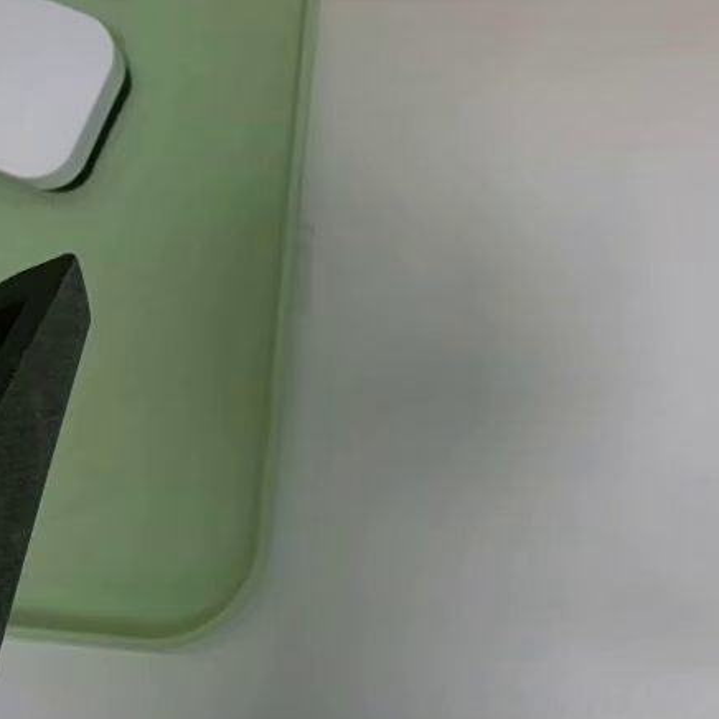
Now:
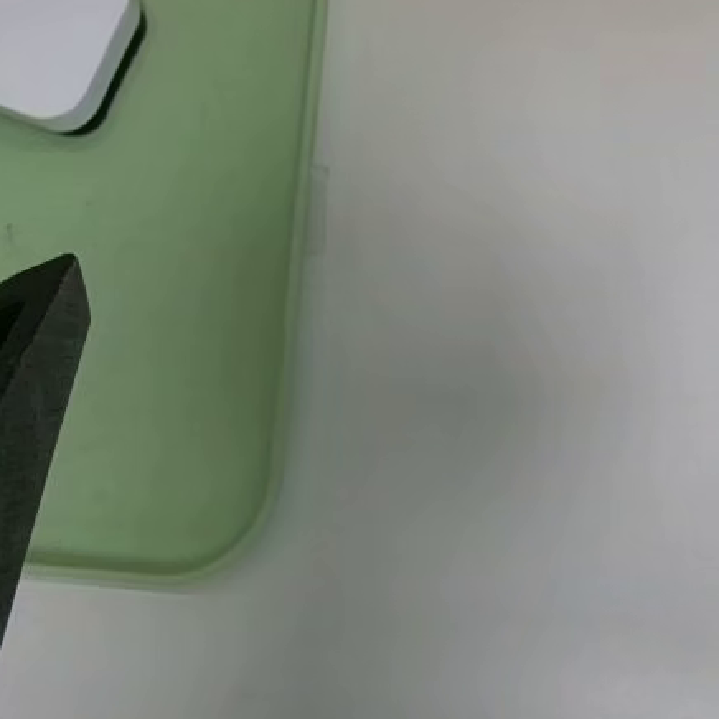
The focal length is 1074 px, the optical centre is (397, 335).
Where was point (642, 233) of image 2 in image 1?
[628, 292]
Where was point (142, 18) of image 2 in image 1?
[128, 75]
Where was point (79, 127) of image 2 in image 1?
[66, 184]
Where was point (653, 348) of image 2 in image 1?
[641, 408]
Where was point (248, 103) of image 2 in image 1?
[235, 159]
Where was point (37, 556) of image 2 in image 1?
[26, 618]
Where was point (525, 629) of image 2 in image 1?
[516, 690]
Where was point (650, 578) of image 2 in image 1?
[639, 638]
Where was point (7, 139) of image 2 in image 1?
out of view
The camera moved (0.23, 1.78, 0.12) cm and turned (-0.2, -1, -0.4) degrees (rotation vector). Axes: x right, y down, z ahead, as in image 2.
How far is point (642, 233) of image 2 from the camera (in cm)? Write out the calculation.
In image 1: (628, 292)
Lens distortion: small
Without the rotation = (628, 292) rotated by (0.2, 1, 0.4) degrees = (648, 290)
Disparity in y = 290 - 233 = 57 px
Pixels from centre = 290 - 335 = -45 px
Depth = (focal length × move down - pixels from centre × move ahead) / disparity = (1074 × 1.78 - (-45) × 0.12) / 57 = (1911.72 - (-5.4)) / 57 = 1917.12 / 57 = 33.6 cm
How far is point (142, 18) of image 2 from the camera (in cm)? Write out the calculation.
In image 1: (128, 75)
Lens distortion: small
Without the rotation = (128, 75) rotated by (0.2, 1, 0.4) degrees = (149, 70)
Disparity in y = 70 - 18 = 52 px
Pixels from centre = 70 - 335 = -265 px
Depth = (focal length × move down - pixels from centre × move ahead) / disparity = (1074 × 1.78 - (-265) × 0.12) / 52 = (1911.72 - (-31.8)) / 52 = 1943.52 / 52 = 37.4 cm
